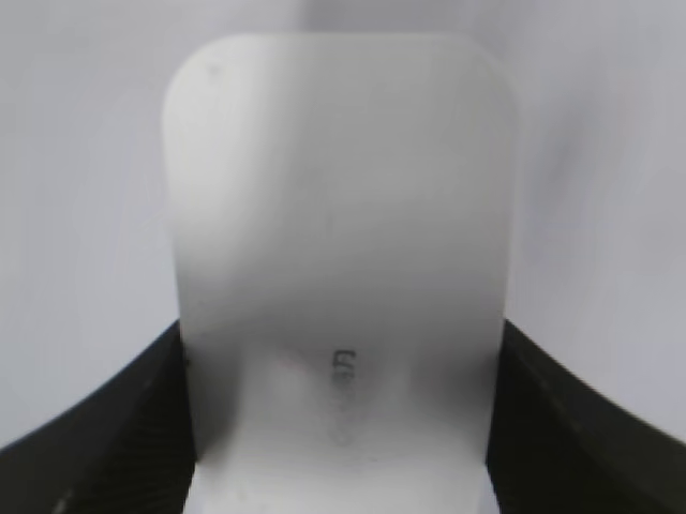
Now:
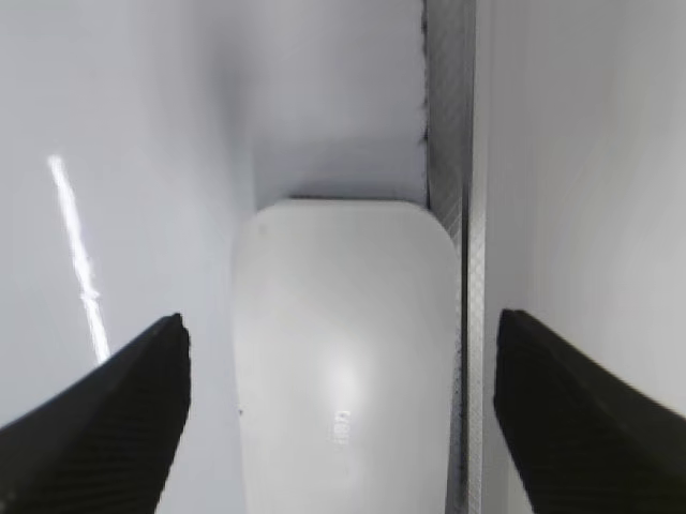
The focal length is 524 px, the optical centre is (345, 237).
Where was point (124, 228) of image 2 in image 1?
[551, 312]
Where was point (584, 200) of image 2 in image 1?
out of view
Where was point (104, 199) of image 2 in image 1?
[547, 287]
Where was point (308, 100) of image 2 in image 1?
out of view
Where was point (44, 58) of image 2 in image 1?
[561, 182]
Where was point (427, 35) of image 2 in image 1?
out of view
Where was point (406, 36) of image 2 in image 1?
out of view
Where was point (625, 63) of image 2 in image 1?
out of view
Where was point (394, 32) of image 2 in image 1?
out of view
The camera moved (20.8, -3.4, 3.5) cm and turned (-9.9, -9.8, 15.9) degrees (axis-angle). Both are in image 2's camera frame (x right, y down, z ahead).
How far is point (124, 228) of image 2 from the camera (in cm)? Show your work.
Match in image 1: (551, 312)
Lens distortion: small
Corrected for the turn = (551, 312) rotated by (9.9, 9.8, -15.9) degrees = (663, 147)
Parallax in x = 663 - 124 = 539 px
Pixels from centre = 663 - 345 = 318 px
Depth = (focal length * move right - pixels from centre * move ahead) / parallax = (524 * 20.8 - 318 * 3.5) / 539 = (10899.2 - 1113) / 539 = 9786.2 / 539 = 18.2 cm
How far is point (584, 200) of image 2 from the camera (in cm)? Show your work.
Match in image 1: out of view, so can't triangulate
Estimated depth: about 16.7 cm
